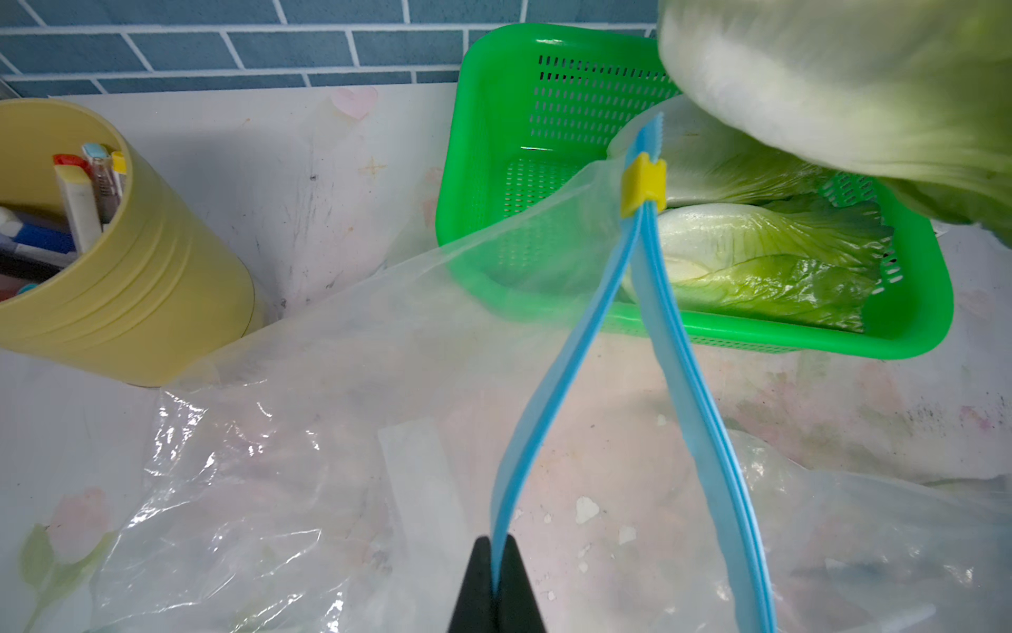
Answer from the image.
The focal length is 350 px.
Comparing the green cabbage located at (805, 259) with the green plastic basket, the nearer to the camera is the green cabbage.
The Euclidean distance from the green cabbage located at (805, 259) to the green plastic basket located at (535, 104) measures 26.4 cm.
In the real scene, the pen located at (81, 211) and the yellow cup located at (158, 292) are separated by 5.1 cm, point to point.
